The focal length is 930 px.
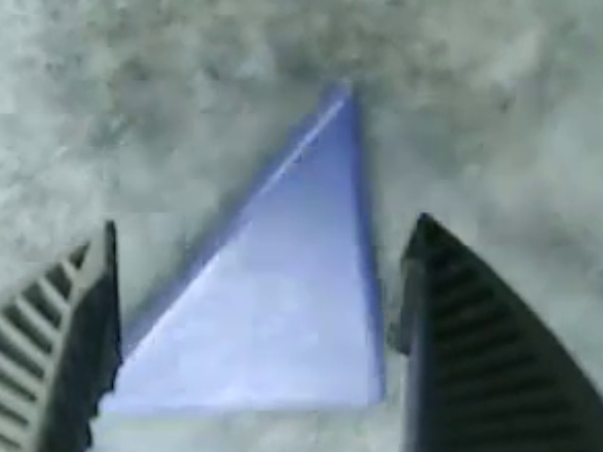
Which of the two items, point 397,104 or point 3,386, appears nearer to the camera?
point 3,386

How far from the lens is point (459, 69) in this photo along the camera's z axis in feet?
0.421

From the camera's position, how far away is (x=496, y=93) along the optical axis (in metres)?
0.130

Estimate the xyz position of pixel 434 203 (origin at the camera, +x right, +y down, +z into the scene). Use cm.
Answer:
(1.9, -0.3, 13.7)

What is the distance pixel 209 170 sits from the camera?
0.134 metres

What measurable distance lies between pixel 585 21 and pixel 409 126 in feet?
0.087

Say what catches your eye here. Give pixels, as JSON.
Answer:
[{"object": "violet-blue triangle", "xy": [269, 292]}]

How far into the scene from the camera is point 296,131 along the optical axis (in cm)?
13.2

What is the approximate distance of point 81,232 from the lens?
0.139 m

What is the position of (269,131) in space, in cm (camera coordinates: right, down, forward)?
(-0.4, -1.3, 13.2)

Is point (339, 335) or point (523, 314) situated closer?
point (523, 314)

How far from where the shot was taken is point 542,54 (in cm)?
12.8

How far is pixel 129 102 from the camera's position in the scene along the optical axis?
0.130 m

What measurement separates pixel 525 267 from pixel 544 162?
17 mm

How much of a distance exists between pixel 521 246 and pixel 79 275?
65 mm

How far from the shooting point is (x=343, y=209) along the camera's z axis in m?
0.133
